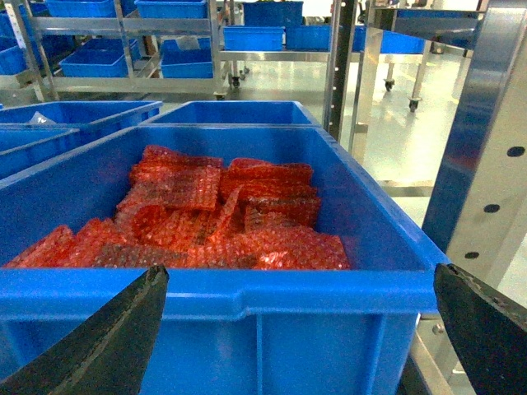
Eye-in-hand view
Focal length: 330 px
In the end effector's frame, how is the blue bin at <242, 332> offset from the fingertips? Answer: Go 24 mm to the left, 80 mm down and 43 mm forward.
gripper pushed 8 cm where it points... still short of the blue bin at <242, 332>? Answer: No
